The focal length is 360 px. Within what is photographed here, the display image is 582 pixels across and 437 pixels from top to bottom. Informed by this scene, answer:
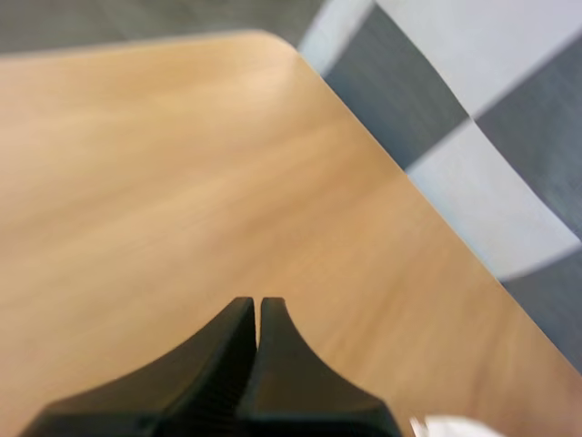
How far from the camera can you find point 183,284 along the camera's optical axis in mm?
227

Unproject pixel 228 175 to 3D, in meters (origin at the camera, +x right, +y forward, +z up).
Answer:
(-0.056, 0.287, 0.034)

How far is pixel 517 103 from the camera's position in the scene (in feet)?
1.01

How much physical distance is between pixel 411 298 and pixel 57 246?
10.64 inches

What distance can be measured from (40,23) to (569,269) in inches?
56.53

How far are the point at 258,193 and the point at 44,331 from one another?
168 millimetres

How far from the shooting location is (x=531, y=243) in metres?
0.35

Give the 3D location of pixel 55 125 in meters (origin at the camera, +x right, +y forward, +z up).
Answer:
(-0.165, 0.239, 0.063)

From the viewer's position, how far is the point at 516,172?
0.33 meters

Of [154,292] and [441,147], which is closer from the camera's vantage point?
[154,292]

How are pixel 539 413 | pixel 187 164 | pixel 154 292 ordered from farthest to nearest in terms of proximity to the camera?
pixel 539 413, pixel 187 164, pixel 154 292

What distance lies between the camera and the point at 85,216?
0.719 feet

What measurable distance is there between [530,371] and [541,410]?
0.106 ft

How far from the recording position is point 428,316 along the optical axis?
1.025 ft

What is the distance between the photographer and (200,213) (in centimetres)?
25.8

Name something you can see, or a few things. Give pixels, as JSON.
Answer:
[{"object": "pack", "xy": [446, 426]}]

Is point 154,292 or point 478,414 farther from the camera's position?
point 478,414

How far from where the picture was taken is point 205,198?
0.872 feet
